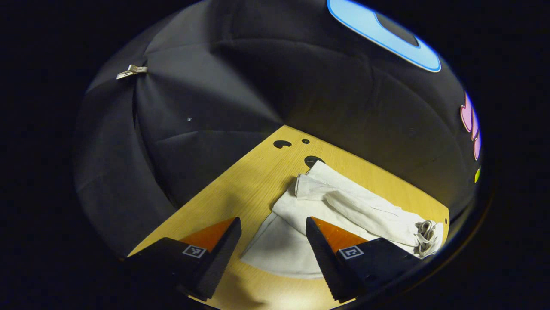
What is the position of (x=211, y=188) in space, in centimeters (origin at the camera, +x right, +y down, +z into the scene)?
(-10.2, 5.5, 19.9)

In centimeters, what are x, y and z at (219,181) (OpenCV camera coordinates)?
(-9.2, 4.5, 21.5)

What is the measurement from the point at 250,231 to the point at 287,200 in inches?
3.11

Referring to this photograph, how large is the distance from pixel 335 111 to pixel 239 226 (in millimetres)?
343

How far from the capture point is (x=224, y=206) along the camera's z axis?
0.179 meters

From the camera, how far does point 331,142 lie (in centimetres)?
40.5

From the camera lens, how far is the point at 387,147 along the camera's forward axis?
0.295m

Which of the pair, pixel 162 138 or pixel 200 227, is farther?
pixel 162 138

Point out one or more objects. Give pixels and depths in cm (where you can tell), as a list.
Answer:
- bunched drawstring (425, 232)
- trousers (356, 206): 17.6 cm

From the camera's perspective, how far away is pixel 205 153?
0.463 metres

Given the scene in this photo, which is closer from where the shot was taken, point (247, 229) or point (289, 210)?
point (247, 229)

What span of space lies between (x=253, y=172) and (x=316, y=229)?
169mm

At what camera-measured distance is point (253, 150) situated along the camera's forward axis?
310 mm

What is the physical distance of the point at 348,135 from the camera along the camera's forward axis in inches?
13.68

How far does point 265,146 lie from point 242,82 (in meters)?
0.225

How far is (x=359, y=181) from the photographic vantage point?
28.9 centimetres

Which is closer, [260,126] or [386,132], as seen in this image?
[386,132]

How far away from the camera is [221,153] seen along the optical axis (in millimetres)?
487
